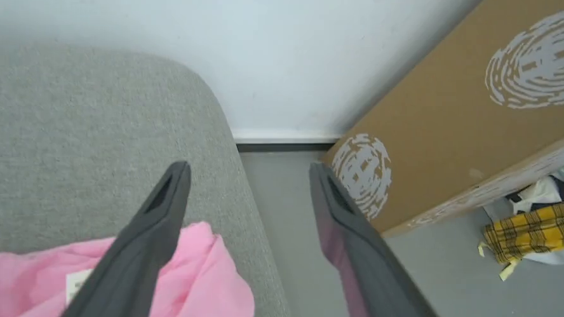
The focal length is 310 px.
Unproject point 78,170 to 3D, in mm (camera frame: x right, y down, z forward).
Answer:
(-164, 10, 240)

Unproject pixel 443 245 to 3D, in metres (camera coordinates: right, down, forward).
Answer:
(0.367, 0.197, 0.772)

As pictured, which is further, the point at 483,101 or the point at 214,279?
the point at 483,101

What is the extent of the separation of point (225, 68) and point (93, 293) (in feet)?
1.629

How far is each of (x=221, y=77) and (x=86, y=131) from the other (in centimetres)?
30.6

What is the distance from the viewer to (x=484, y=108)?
18.38 inches

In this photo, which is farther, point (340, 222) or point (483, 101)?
point (483, 101)

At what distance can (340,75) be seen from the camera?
0.647m

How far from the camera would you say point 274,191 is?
69.4cm

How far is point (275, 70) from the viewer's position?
1.864ft

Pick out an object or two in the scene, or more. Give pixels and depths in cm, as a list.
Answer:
- garment (202, 296): 23.3 cm
- brown cardboard box (482, 112): 46.9 cm

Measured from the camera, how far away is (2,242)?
19.2 cm

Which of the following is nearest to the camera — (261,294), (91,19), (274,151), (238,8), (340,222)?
(340,222)

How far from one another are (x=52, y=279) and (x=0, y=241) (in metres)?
0.051

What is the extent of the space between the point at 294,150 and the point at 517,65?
422 mm

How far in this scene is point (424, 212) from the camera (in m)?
0.531

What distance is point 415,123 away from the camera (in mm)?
553

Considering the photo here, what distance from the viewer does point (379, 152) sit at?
0.602 meters
